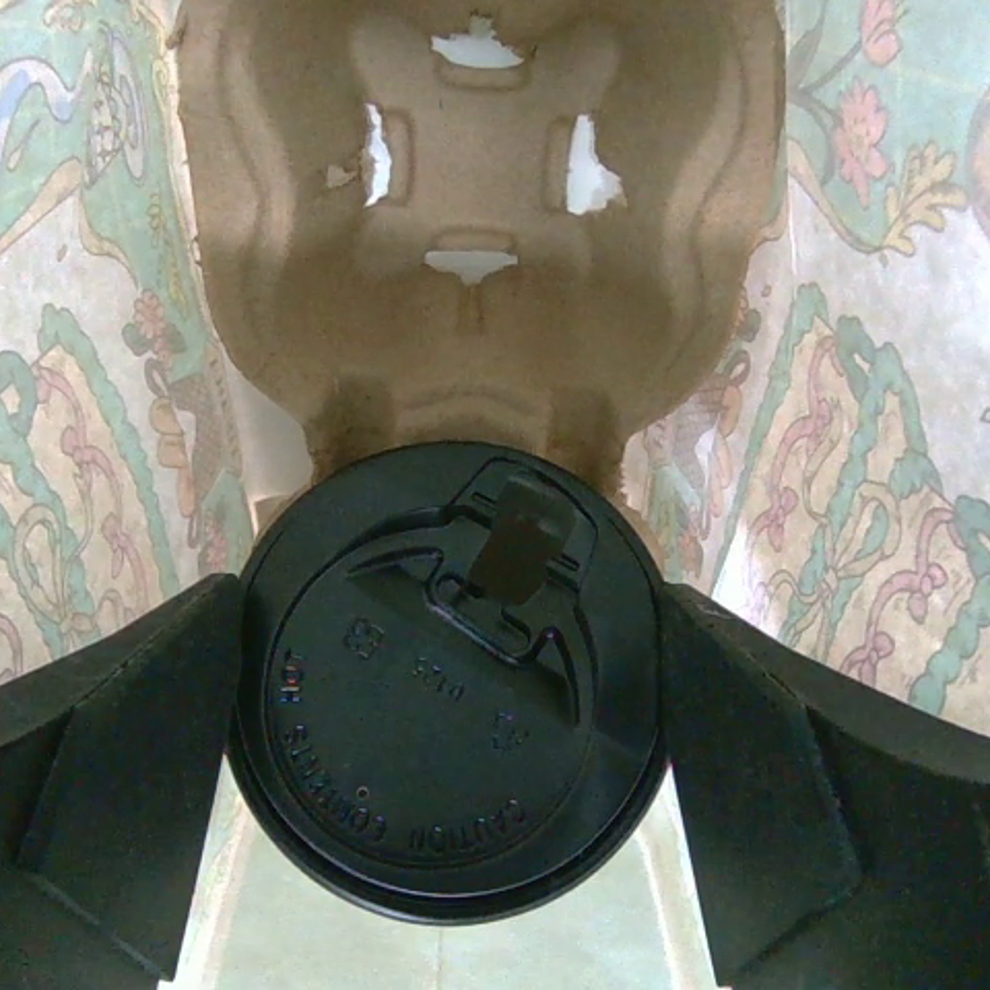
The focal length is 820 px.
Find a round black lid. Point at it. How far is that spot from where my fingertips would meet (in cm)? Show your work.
Where the fingertips would meet: at (446, 594), depth ≈ 14.9 cm
Round black lid: at (446, 747), depth ≈ 14.3 cm
Ahead = object depth - fingertip depth = 14.3 - 14.9 = -0.6 cm
Right of the fingertips ≈ 0.0 cm
Down from the fingertips ≈ 2.6 cm
Total distance = √(ahead² + right² + down²) = √((-0.6)² + 0.0² + 2.6²) = 2.7 cm
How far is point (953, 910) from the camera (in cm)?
6.0
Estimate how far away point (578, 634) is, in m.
0.144
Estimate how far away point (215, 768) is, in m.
0.127
